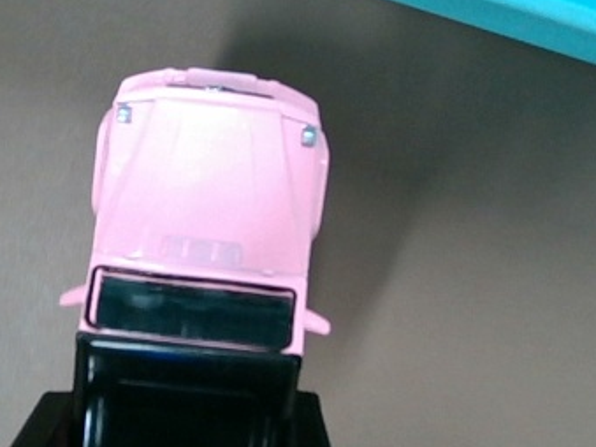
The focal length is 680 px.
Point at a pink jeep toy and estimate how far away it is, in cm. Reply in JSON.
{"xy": [213, 157], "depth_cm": 13.5}
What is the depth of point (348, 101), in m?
0.22
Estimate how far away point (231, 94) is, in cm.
13.7
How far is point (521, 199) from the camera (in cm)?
22.6
